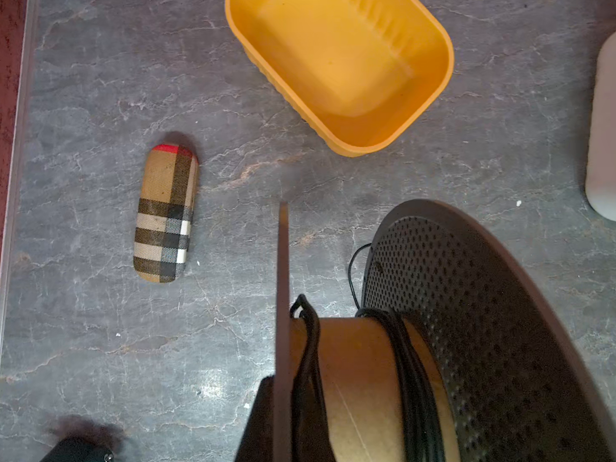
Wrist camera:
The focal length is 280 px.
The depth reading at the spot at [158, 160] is three hundred twenty-six millimetres.
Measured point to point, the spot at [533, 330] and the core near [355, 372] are sixty-one millimetres apart.
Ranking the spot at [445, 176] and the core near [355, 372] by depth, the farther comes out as the spot at [445, 176].
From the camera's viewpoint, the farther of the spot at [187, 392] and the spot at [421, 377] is the spot at [187, 392].
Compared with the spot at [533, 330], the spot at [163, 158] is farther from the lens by two hundred fifty-two millimetres.
